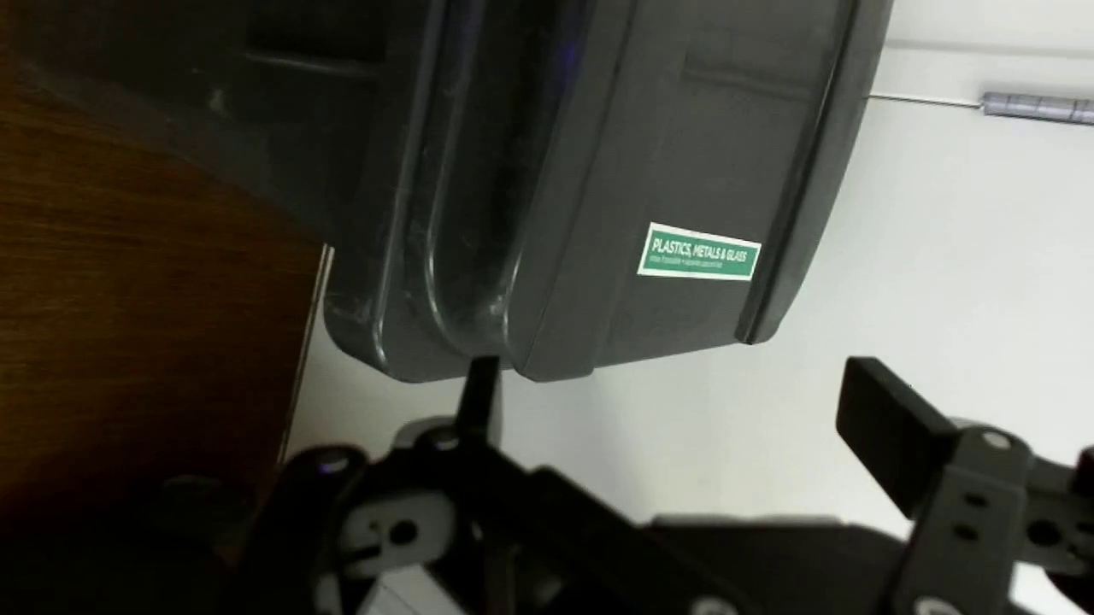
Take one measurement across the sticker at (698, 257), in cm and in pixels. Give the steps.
Actual size ≈ 3.1 cm
Edges: (695, 278), (703, 233)
Size in the image = √((703 − 695)² + (278 − 233)²) = 46 px
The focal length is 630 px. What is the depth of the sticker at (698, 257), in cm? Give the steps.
Depth = focal length × actual size ÷ size in the image = 630 × 3.1 ÷ 46 = 42.5 cm
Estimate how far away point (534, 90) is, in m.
0.27
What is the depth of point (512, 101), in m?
0.28
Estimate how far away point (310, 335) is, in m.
1.32
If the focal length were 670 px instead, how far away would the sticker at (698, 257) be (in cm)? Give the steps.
Depth = focal length × actual size ÷ size in the image = 670 × 3.1 ÷ 46 = 45.2 cm
